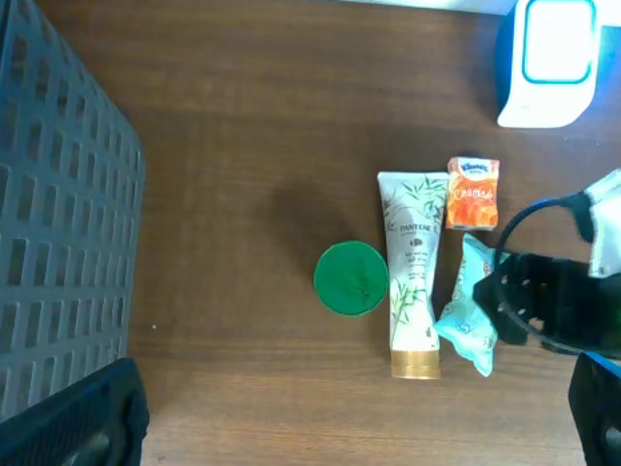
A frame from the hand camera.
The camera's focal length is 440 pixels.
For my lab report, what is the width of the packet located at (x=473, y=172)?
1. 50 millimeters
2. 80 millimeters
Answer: 1. 50 millimeters
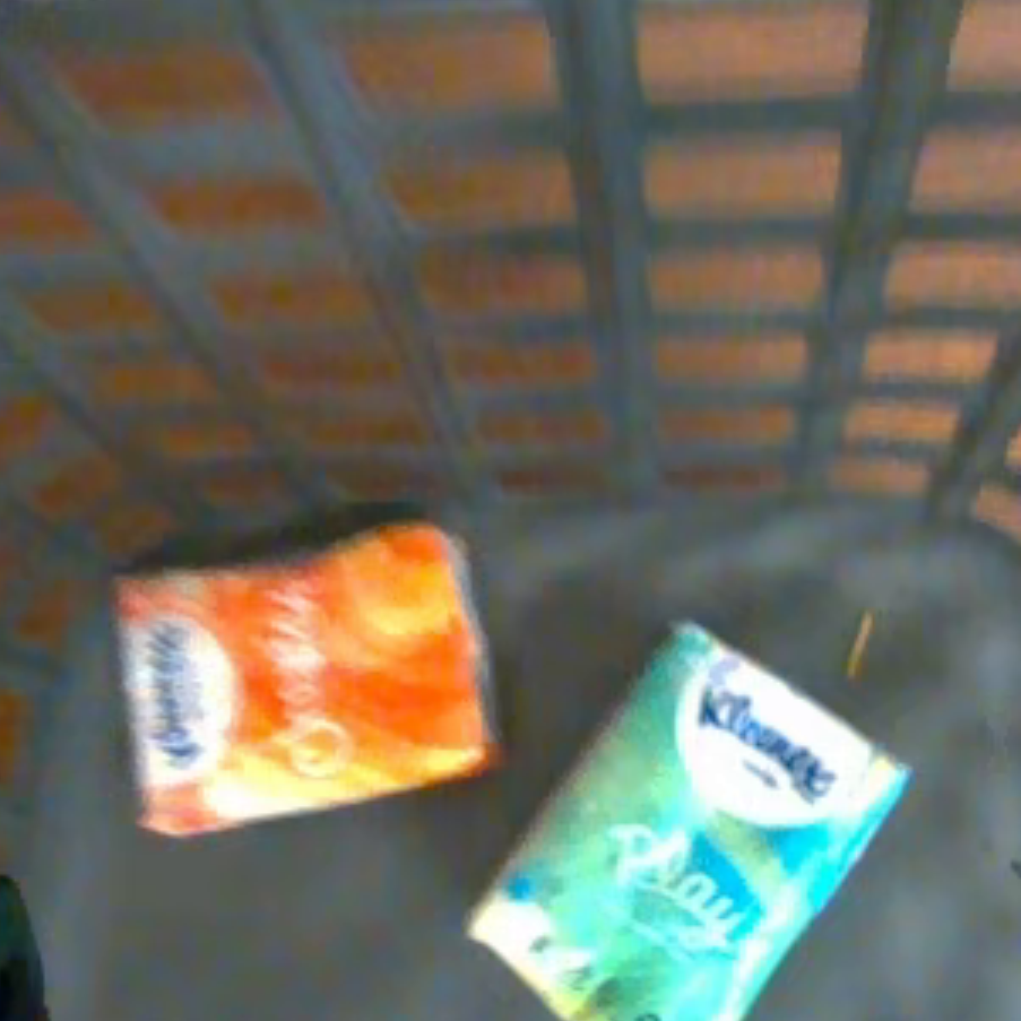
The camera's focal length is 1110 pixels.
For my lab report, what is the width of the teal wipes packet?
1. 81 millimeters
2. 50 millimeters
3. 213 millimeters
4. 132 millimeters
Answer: 2. 50 millimeters
